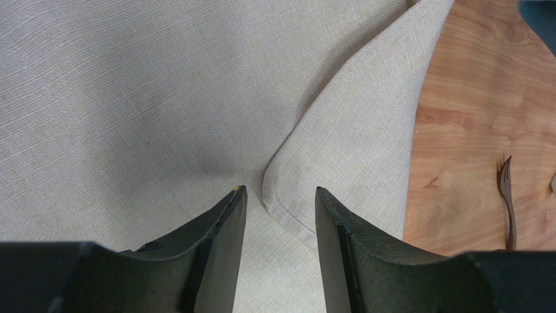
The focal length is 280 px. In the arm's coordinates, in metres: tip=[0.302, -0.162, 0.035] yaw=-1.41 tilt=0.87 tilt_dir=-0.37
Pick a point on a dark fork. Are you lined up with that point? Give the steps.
Dark fork: at (508, 204)
Going straight down, the gripper lands at: (259, 185)
Gap right in the image ≈ 0.360 m
Gap up in the image ≈ -0.069 m
Image right, in the arm's axes = (cos(yaw), sin(yaw)) = (cos(-1.41), sin(-1.41)) = (0.160, -0.987)
Image up, in the arm's axes = (-sin(yaw), cos(yaw)) = (0.987, 0.160)
Move = gap right * image right + gap up * image up = 0.360 * (0.160, -0.987) + (-0.069) * (0.987, 0.160) = (-0.011, -0.366) m
Target = tip + move = (0.302, -0.162) + (-0.011, -0.366) = (0.291, -0.528) m
Distance to move = sqrt((-0.011)^2 + (-0.366)^2) = 0.366 m
Lined up (within 0.02 m)? 0.366 >= 0.02, so no
